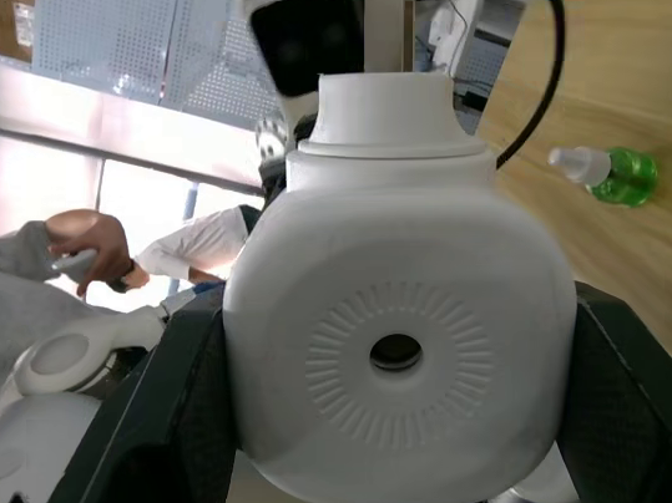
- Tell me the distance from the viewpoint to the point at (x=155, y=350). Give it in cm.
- I'd say 7 centimeters.
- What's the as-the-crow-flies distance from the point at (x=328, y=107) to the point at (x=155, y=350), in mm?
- Estimated: 47 millimeters.
